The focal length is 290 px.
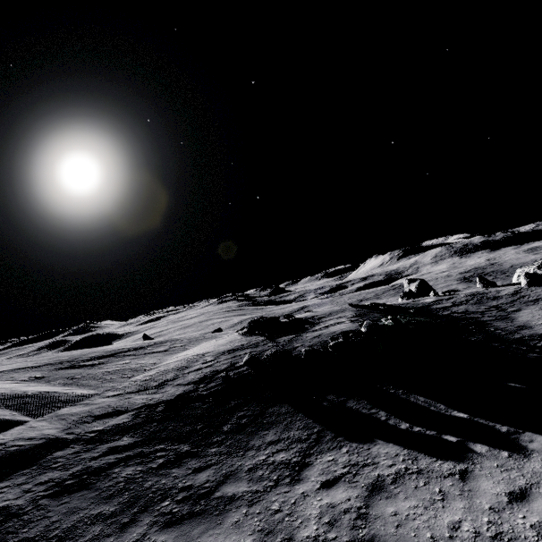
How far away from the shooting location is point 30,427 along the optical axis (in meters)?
12.8

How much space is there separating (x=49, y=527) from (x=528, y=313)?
24971 mm

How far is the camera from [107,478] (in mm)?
8960

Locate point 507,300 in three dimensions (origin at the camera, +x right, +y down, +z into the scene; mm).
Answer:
(18172, 2397, 22345)

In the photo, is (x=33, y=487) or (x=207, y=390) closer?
(x=33, y=487)

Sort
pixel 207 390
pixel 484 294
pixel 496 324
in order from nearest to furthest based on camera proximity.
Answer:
pixel 207 390 → pixel 496 324 → pixel 484 294

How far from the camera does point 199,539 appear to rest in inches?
257

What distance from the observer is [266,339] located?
67.8ft

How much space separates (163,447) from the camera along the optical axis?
10574 millimetres

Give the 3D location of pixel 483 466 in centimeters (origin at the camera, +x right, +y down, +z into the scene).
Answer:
(531, 493, 726)

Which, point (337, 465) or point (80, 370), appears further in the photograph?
point (80, 370)

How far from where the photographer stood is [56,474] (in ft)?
31.0

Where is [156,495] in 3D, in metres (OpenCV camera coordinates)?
(-3.29, 6.47, 8.16)

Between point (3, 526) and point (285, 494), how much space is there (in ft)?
24.5

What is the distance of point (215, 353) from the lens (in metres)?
20.4

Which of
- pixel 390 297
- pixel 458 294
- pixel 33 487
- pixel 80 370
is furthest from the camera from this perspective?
pixel 390 297

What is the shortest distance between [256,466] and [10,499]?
7.35m

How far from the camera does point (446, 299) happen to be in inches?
1081

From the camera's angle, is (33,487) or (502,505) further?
(33,487)

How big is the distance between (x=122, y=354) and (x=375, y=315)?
76.4 ft

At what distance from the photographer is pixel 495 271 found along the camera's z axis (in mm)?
73612

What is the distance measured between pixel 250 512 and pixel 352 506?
2491mm

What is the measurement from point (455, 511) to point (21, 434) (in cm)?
1609
